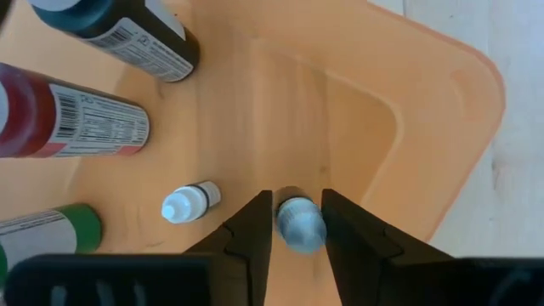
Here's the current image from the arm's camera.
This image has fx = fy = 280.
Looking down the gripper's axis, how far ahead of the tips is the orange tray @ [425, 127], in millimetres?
Around 53 mm.
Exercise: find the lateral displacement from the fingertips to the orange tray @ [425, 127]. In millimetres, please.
75 mm right.
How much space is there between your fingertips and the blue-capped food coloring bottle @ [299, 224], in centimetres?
Around 1.7 cm.
